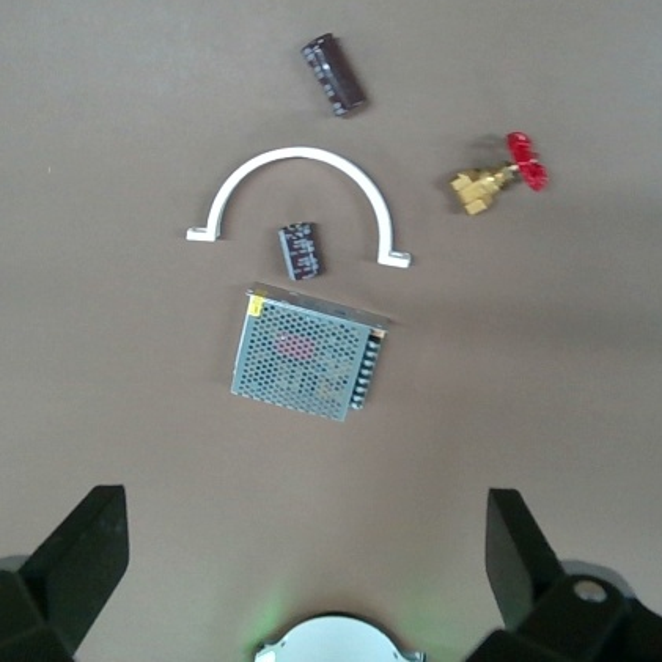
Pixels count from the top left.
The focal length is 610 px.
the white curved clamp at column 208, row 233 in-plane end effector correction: left: 11.1 cm, then up: 8.0 cm
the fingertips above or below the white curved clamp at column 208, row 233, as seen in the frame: below
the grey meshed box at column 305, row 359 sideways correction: left: 2.6 cm
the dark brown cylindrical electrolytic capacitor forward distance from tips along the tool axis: 34.7 cm
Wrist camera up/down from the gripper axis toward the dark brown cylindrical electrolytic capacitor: up
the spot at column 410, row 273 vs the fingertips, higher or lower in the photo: higher
